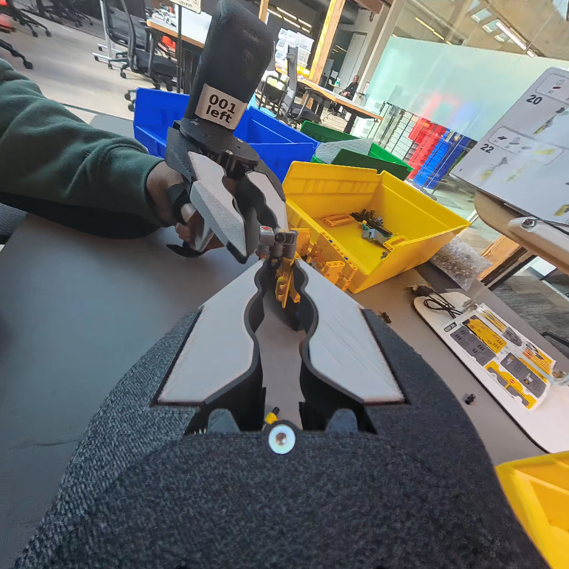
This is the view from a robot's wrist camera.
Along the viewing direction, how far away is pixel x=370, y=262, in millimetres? Roughly 427 mm
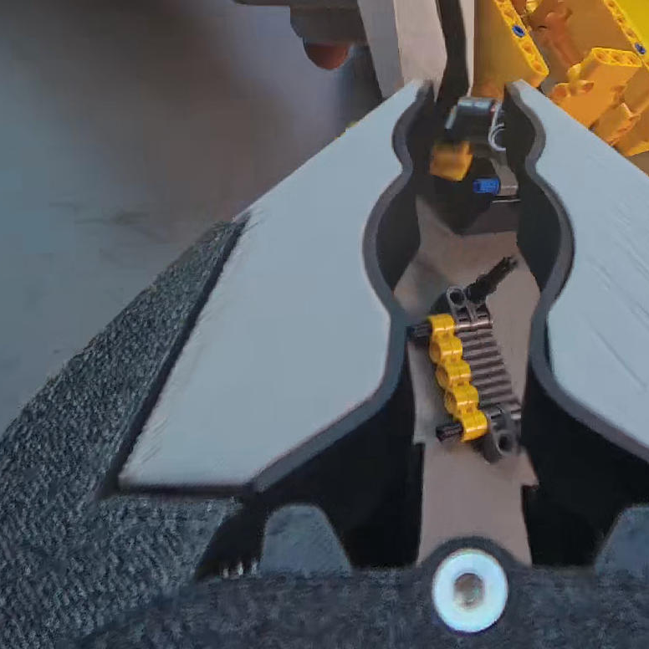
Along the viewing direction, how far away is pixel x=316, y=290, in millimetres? Roughly 87 mm
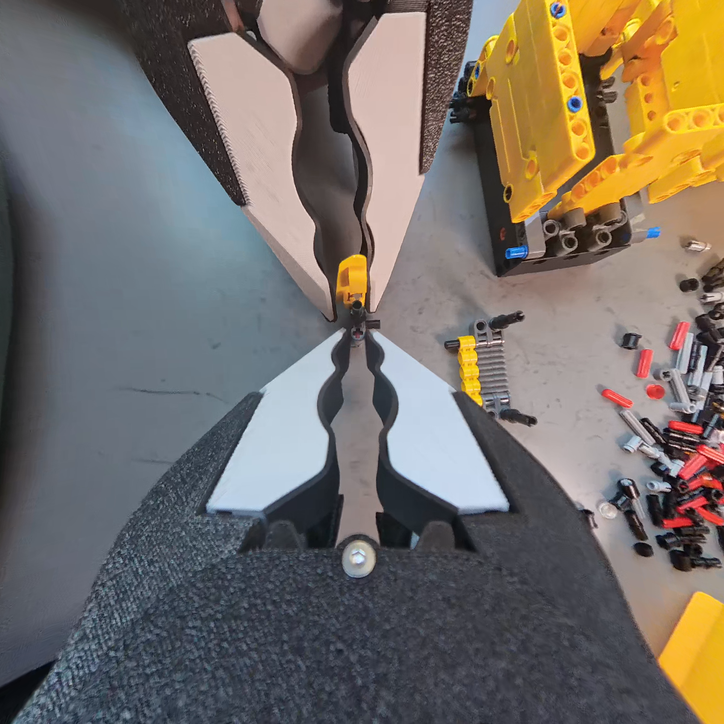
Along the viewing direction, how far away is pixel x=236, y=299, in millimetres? Roughly 166 mm
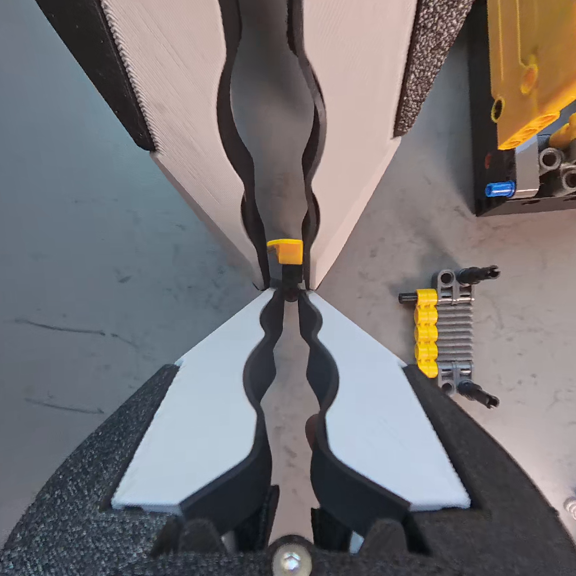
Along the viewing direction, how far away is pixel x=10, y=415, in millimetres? Roughly 169 mm
